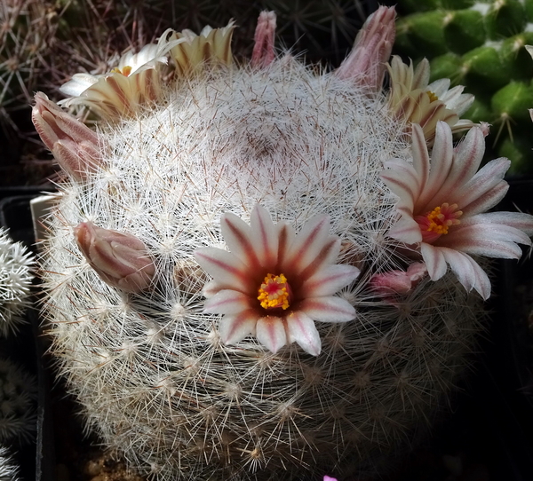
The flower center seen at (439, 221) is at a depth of 16.5 centimetres.
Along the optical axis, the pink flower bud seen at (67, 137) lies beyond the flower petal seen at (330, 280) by 3.0 centimetres.
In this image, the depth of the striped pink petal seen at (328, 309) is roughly 15.2 centimetres.
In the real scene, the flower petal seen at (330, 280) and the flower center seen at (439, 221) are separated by 2.6 centimetres, point to point.
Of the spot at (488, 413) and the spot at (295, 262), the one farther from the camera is the spot at (488, 413).
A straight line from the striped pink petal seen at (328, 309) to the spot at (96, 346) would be 4.8 centimetres long.
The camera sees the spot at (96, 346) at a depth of 17.4 centimetres.
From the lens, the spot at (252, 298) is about 15.9 centimetres away.
